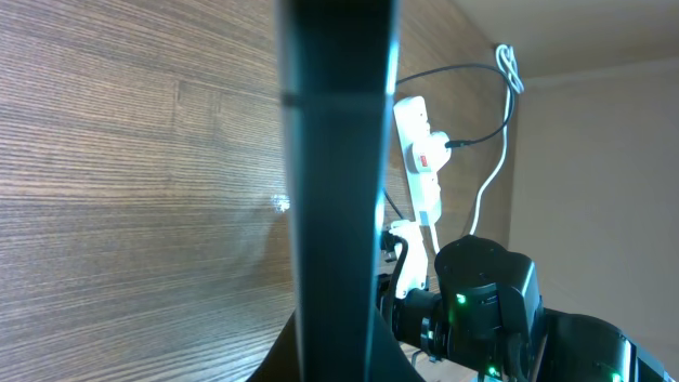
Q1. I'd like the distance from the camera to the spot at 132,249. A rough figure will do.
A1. About 26 centimeters.

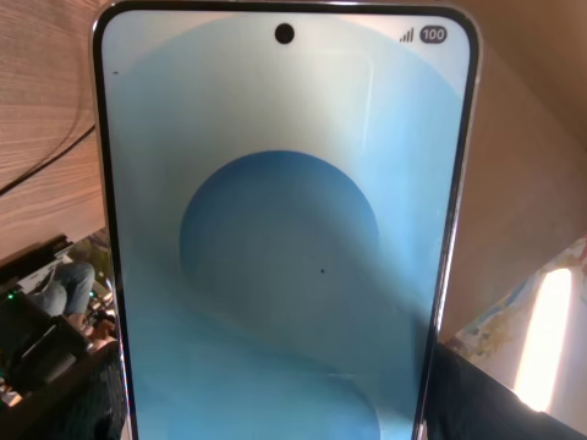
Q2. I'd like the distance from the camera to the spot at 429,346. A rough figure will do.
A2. About 9 centimeters.

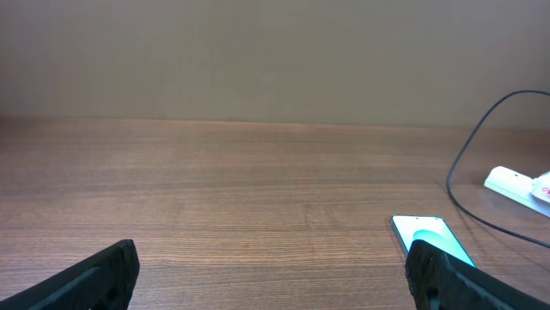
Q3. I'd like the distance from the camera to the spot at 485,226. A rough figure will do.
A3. About 37 centimeters.

